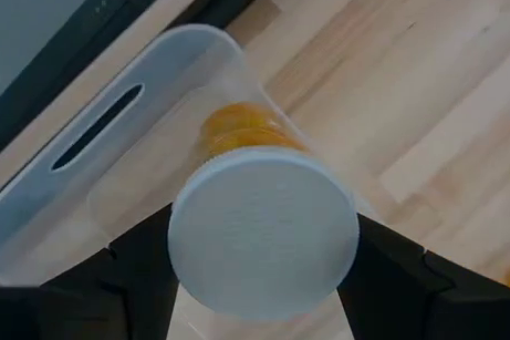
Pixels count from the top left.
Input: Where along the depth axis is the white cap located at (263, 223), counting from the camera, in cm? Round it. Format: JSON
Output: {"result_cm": 7}
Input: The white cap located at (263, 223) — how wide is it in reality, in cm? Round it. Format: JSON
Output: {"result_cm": 4}
